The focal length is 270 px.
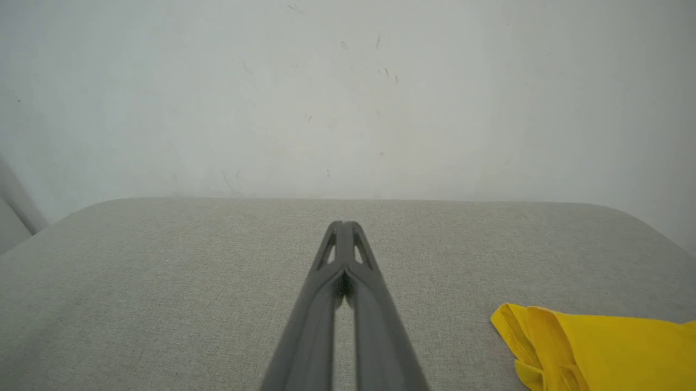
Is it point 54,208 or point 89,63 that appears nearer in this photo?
point 89,63

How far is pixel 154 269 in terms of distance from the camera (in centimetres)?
33.0

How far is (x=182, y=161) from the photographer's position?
67.9 cm

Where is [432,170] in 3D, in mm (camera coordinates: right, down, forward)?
(192, -53, 605)

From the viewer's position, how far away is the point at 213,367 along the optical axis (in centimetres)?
22.5

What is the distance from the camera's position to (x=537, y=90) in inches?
19.41

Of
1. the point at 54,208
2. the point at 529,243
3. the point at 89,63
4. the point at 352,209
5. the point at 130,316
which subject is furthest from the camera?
the point at 54,208

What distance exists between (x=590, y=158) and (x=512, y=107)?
21.3 centimetres

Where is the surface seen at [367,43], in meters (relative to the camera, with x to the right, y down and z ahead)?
(0.037, -0.276, 0.486)

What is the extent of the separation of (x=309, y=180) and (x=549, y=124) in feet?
1.712

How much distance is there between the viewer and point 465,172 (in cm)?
59.9

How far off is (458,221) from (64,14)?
34.47 inches

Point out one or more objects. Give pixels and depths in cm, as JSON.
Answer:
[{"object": "garment", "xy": [586, 347], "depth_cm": 18.3}]

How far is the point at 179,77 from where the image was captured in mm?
565

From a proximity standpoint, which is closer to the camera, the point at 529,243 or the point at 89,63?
the point at 529,243

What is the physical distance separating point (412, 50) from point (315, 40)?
0.180 metres

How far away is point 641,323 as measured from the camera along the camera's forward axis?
0.203 m

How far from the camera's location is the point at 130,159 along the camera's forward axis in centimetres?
70.1
